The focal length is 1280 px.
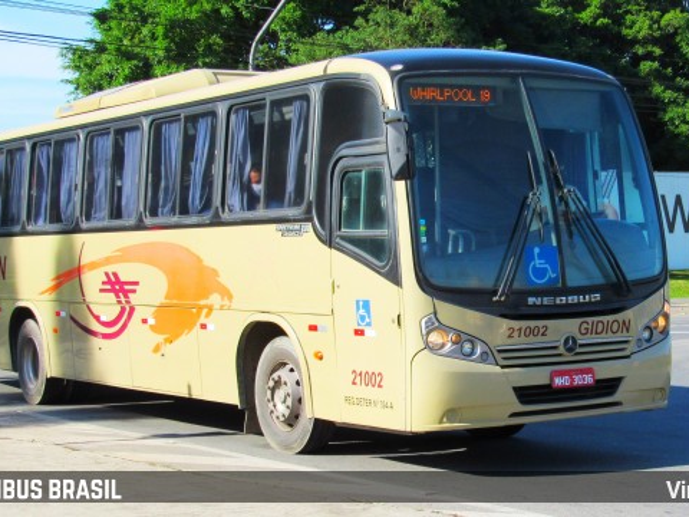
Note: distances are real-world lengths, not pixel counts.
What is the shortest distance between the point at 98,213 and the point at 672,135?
164ft

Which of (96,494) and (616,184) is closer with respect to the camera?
(96,494)

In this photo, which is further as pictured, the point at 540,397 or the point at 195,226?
the point at 195,226

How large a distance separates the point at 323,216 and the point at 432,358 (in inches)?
70.0

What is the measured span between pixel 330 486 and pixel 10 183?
29.6ft

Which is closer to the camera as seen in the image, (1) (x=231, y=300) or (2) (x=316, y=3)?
(1) (x=231, y=300)

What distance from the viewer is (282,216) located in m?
11.2

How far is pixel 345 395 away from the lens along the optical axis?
10298mm

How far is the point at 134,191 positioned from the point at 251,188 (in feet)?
8.70

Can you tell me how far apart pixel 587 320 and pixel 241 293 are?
3.37m

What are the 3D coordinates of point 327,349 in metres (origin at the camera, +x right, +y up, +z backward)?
(-0.14, -0.75, -10.52)

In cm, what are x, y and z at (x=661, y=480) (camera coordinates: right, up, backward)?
(241, -169, -975)

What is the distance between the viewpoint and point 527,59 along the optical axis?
10.7 metres

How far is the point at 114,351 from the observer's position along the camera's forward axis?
14.3m

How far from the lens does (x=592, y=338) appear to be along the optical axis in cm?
1006

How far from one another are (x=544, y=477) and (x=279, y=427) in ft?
8.38

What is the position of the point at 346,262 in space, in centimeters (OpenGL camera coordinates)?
(2, -3, -1029)

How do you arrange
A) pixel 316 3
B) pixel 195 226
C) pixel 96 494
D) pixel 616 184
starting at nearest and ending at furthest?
1. pixel 96 494
2. pixel 616 184
3. pixel 195 226
4. pixel 316 3

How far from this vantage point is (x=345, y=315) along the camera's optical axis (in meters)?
10.3

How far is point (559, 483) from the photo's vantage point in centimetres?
970

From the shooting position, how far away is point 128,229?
46.0 ft

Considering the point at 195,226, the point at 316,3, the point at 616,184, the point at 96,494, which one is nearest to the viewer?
the point at 96,494

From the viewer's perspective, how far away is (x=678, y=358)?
20.6 meters
